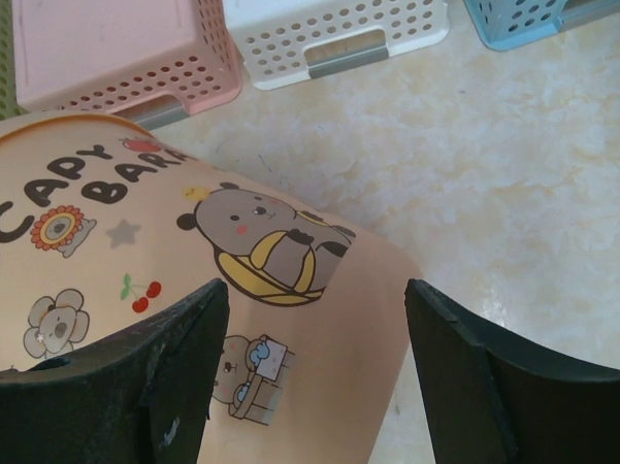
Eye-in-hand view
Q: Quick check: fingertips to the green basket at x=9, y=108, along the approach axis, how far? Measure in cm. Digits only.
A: 28.2
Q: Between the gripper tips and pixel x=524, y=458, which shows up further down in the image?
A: pixel x=524, y=458
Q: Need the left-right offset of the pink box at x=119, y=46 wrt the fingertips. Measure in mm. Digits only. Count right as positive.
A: -189
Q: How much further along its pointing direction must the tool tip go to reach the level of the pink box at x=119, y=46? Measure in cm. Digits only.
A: 28.8
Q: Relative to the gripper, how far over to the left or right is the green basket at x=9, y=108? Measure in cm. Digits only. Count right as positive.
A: -32.5
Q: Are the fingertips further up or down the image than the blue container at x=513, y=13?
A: down
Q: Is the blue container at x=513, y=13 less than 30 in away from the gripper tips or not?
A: yes
